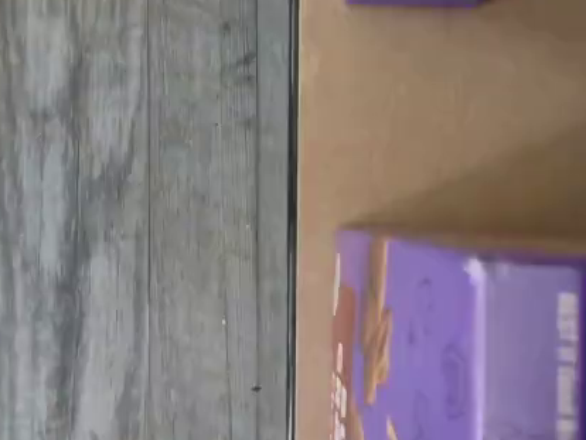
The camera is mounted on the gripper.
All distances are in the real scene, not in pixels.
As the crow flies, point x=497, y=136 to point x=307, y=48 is 0.075 m.
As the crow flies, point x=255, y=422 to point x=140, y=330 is 0.065 m.
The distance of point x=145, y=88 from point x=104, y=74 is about 0.018 m.
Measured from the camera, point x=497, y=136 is 0.308 m away.
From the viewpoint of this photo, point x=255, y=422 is 0.376 m away.
